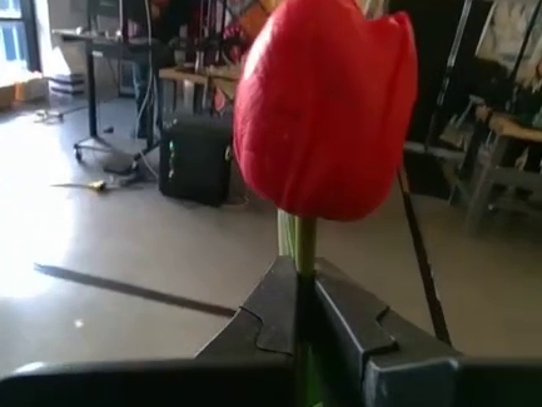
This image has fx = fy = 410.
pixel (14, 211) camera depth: 258.1 cm
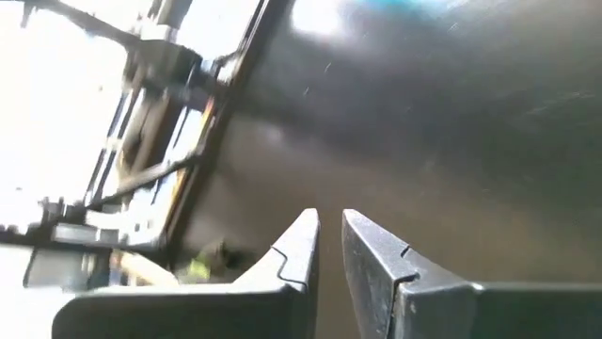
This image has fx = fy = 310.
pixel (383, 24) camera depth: 32.9 cm
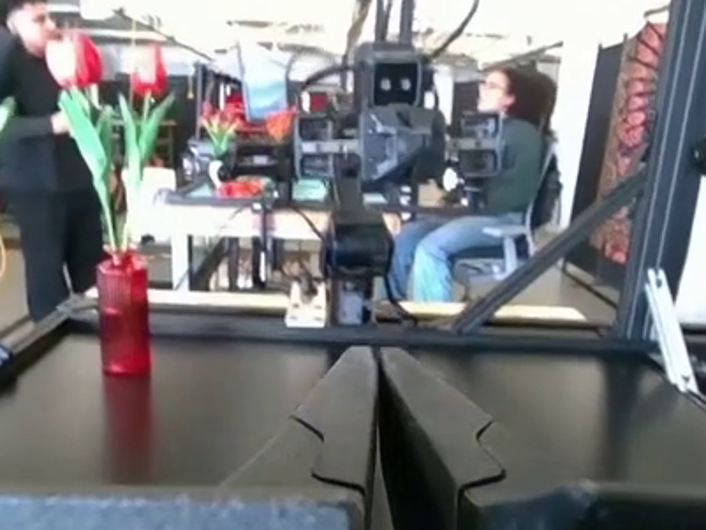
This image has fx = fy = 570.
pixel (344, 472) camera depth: 6.0 cm
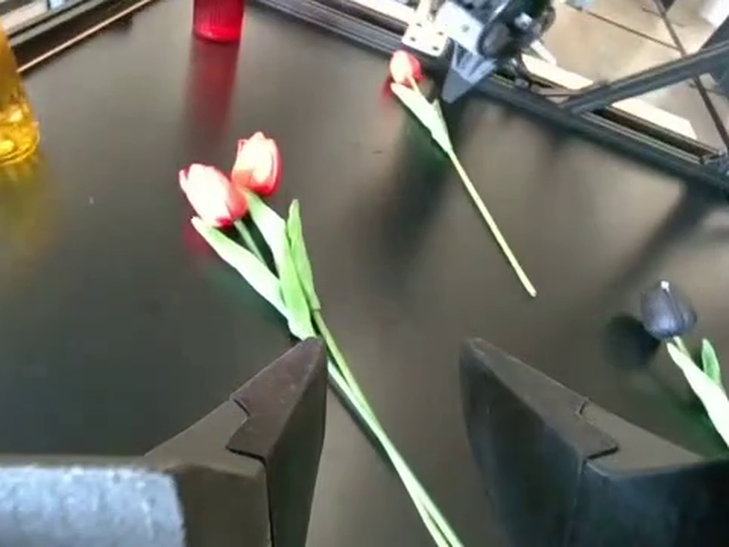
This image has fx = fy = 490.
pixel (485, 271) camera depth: 39.5 cm
